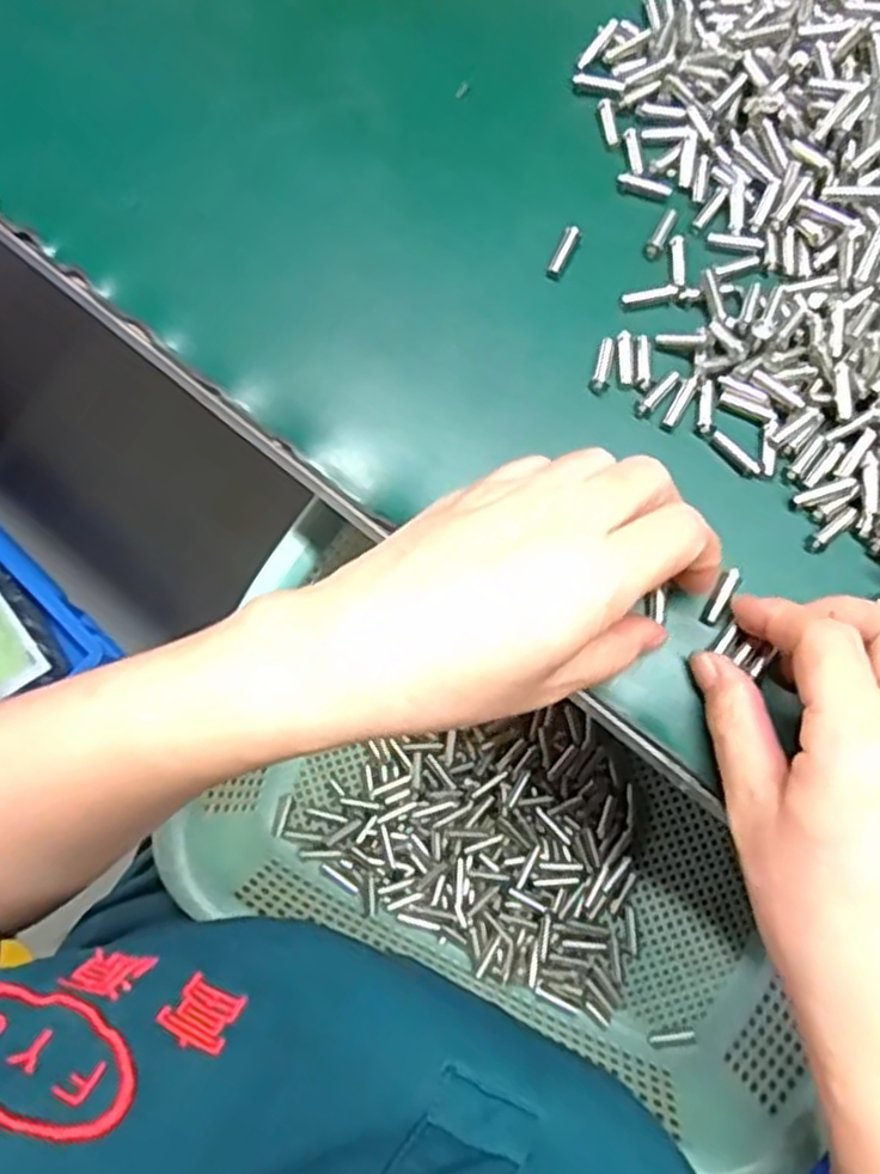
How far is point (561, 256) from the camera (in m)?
0.335
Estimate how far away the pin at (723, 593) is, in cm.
30.8
